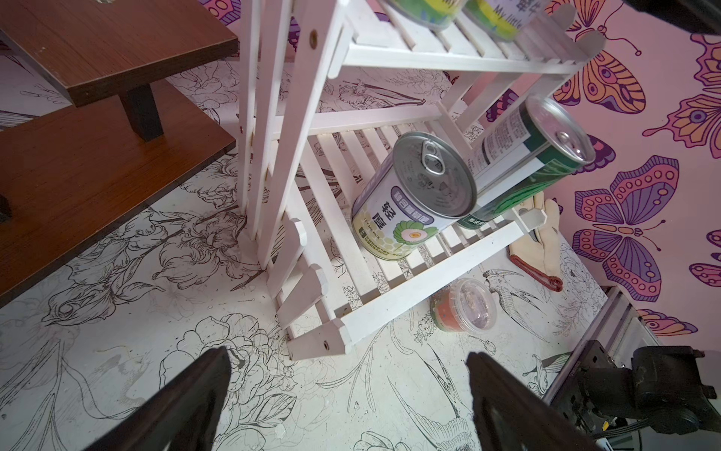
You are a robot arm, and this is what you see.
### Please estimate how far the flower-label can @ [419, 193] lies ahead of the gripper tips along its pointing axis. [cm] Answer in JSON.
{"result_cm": 10.3}

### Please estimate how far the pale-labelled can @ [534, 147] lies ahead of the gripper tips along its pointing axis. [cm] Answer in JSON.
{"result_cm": 15.0}

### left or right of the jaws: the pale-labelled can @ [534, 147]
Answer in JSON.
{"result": "right"}

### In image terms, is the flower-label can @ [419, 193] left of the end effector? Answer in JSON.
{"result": false}

